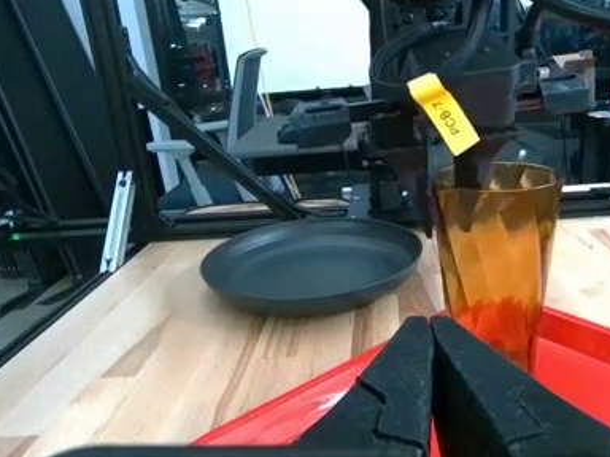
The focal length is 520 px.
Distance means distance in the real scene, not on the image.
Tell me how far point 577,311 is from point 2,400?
1.681 ft

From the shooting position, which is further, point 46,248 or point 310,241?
point 46,248

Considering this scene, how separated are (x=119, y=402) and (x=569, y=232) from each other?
1.892ft

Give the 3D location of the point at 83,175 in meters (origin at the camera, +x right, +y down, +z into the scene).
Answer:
(-1.242, -0.298, 3.161)

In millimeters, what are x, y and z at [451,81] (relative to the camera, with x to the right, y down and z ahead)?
(76, -75, 259)

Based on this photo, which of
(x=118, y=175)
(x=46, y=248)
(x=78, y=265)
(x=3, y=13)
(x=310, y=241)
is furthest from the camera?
(x=78, y=265)

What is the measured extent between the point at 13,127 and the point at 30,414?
2.75 meters

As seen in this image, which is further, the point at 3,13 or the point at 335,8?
the point at 335,8

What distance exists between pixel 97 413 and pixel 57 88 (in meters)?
2.96

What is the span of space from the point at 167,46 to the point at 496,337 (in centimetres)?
381.2

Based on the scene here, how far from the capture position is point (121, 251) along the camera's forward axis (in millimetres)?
752

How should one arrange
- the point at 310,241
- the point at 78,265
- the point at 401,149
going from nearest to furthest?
the point at 401,149 → the point at 310,241 → the point at 78,265

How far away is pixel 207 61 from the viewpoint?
373.9cm

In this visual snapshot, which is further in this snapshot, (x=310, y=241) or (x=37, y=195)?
(x=37, y=195)

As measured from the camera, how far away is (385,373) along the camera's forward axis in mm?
74

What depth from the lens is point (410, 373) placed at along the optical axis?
0.07 metres

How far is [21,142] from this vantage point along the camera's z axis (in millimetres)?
2825

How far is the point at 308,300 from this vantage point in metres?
0.49

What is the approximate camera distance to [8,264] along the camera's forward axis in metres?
3.37

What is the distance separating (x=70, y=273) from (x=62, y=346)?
115.63 inches

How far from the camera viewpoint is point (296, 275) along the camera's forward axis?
24.25 inches

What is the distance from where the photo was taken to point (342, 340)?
47.4 cm

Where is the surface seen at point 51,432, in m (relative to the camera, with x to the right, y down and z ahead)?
(-0.183, 0.150, 0.400)
